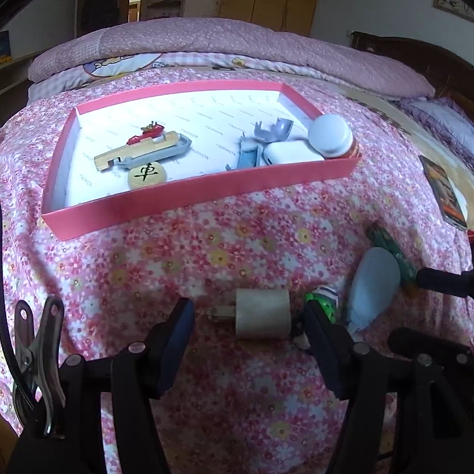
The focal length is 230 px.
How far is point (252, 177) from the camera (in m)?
0.163
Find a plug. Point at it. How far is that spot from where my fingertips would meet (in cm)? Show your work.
Where the fingertips would meet: at (246, 303), depth ≈ 13.1 cm
Plug: at (262, 313), depth ≈ 11.2 cm
Ahead = object depth - fingertip depth = 11.2 - 13.1 = -1.9 cm
Right of the fingertips ≈ 0.8 cm
Down from the fingertips ≈ 0.0 cm
Total distance = √(ahead² + right² + down²) = √((-1.9)² + 0.8² + 0.0²) = 2.1 cm
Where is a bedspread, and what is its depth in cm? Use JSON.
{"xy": [219, 250], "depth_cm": 15.2}
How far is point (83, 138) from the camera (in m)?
0.185
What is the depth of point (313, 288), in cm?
15.1
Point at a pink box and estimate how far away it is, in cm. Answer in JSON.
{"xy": [196, 198], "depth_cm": 16.1}
